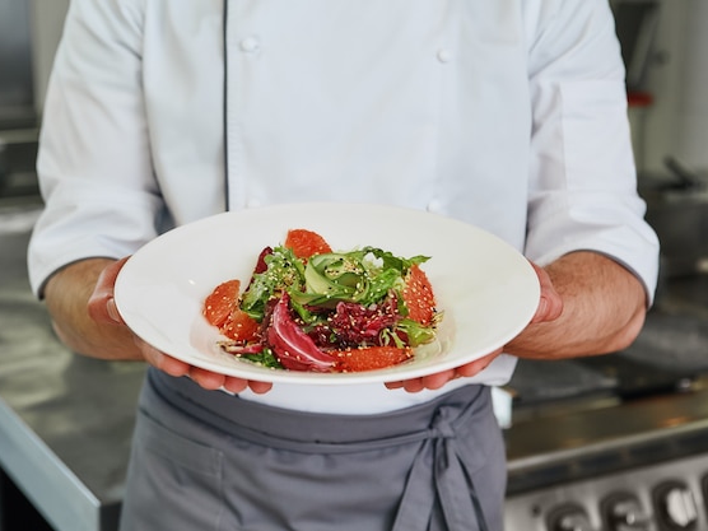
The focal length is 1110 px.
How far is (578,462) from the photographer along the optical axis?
1423mm

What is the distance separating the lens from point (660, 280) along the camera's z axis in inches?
84.4

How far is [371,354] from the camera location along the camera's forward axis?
0.88m

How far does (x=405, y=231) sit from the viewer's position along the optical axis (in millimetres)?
1064

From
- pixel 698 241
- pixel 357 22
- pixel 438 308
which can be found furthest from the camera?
pixel 698 241

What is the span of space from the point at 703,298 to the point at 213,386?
67.3 inches

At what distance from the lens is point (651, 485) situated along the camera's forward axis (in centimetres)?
145

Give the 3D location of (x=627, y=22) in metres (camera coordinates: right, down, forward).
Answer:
(0.90, -0.80, 3.67)

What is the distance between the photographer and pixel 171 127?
1188 millimetres

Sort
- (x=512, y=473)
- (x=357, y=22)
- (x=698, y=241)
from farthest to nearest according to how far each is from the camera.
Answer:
1. (x=698, y=241)
2. (x=512, y=473)
3. (x=357, y=22)

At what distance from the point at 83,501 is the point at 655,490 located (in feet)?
2.38

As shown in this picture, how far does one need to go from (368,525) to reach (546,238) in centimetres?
36

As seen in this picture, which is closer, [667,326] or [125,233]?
[125,233]

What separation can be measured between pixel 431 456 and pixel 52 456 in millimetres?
529

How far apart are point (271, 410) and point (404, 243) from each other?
0.22 m

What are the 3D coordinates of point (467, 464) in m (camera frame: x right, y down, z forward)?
(0.12, 0.21, 1.18)

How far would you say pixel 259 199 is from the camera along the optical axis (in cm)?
118

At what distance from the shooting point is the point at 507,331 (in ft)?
2.78

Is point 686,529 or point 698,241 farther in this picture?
point 698,241

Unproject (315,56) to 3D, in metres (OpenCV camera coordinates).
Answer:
(-0.04, -0.22, 1.16)

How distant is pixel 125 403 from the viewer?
162 cm

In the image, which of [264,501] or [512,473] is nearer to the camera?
[264,501]

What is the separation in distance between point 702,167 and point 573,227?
8.53 feet
